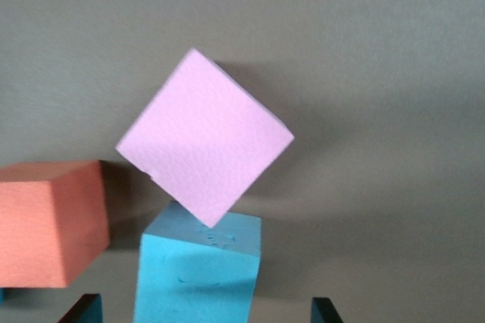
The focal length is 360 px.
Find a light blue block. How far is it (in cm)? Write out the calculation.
Pixel: (199, 271)
Endpoints: (139, 265), (254, 285)
Size in pixels = sqrt((254 - 139)^2 + (285 - 265)^2) = 117 px
Real size ≈ 6.0 cm
Distance from the camera = focal length * real size / size in pixels = 360 * 6.0 / 117 = 18.5 cm
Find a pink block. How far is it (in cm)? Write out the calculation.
Pixel: (204, 138)
Endpoints: (154, 97), (254, 181)
Size in pixels = sqrt((254 - 154)^2 + (181 - 97)^2) = 131 px
Real size ≈ 5.9 cm
Distance from the camera = focal length * real size / size in pixels = 360 * 5.9 / 131 = 16.2 cm
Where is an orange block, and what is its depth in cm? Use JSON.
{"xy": [27, 223], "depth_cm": 18.1}
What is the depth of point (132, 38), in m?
0.215
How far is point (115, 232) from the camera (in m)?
0.247
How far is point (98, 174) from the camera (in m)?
0.234
